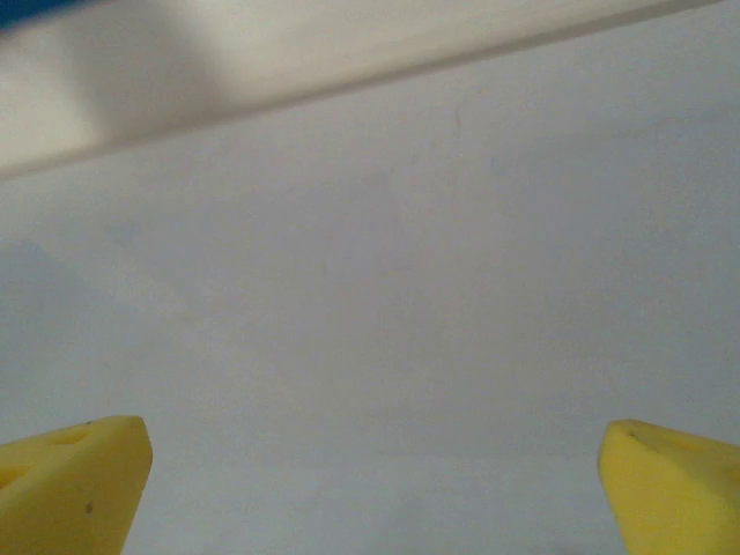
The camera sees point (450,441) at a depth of 22.5 cm.
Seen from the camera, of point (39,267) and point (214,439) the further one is point (39,267).
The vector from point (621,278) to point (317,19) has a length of 32.8 cm.
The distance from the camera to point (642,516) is 8.1 cm.
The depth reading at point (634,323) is 23.1 cm.
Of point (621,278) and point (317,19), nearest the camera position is point (621,278).
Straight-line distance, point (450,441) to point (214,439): 13.6 cm.
